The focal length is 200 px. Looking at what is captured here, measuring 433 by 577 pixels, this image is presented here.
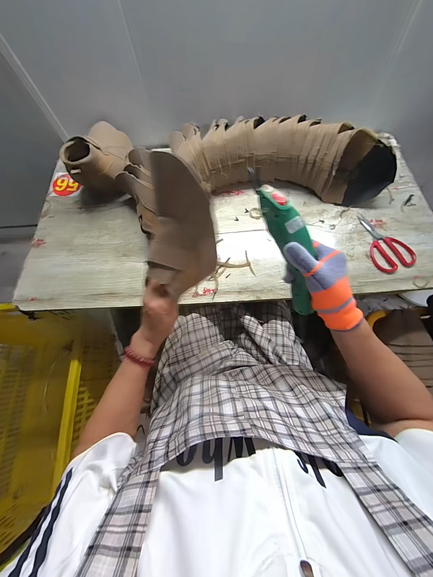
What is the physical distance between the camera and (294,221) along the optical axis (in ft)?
0.891

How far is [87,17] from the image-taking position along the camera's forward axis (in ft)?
1.622

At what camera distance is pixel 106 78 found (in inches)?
23.42

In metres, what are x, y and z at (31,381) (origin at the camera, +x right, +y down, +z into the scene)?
(-0.922, 0.466, 1.012)

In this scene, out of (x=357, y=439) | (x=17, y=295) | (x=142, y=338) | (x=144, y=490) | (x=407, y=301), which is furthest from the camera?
(x=407, y=301)

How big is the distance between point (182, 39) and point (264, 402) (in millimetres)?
933

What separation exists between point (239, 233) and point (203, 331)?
0.305m

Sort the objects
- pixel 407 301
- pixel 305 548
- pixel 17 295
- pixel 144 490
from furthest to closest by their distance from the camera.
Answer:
1. pixel 407 301
2. pixel 17 295
3. pixel 144 490
4. pixel 305 548

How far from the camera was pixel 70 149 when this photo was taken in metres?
0.543

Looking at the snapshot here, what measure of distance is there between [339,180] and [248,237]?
34.0 cm

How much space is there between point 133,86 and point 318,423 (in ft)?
3.066

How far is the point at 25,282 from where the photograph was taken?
55.3 centimetres

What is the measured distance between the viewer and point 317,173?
597 mm

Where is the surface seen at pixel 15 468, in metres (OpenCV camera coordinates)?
(-0.864, 0.775, 0.872)

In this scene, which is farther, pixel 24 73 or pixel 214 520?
pixel 24 73

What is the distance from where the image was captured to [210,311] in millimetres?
568

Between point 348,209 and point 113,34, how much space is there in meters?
0.802

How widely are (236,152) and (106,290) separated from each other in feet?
1.745

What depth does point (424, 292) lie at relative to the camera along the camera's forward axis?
92.3 centimetres

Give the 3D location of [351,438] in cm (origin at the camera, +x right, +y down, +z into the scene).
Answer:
(14.7, 16.4, 22.1)

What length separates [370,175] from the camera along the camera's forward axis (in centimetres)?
57.5

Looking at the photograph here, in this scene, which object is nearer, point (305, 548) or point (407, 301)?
point (305, 548)

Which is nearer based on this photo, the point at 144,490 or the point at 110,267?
the point at 144,490
